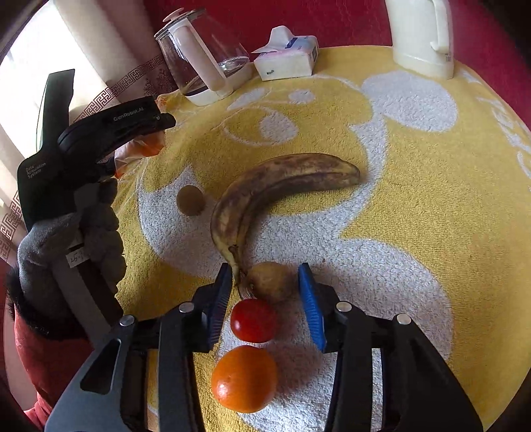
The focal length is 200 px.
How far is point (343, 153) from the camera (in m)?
0.161
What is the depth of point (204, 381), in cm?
10.2
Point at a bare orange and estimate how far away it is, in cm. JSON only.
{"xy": [244, 379], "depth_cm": 7.6}
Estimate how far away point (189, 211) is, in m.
0.179
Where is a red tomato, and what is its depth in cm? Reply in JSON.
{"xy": [254, 321], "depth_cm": 9.8}
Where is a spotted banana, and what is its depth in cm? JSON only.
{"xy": [275, 189], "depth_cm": 14.6}
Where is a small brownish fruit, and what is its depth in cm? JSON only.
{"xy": [270, 281], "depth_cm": 10.9}
